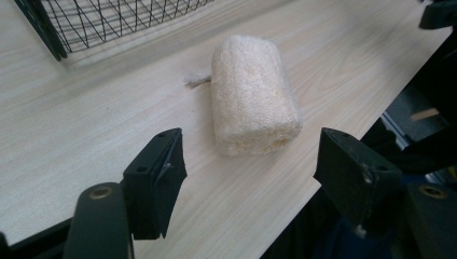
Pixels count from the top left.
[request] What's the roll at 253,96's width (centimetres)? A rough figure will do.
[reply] The breadth of the roll at 253,96 is about 6 centimeters.
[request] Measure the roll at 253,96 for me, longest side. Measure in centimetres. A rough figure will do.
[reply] The longest side of the roll at 253,96 is approximately 9 centimeters.
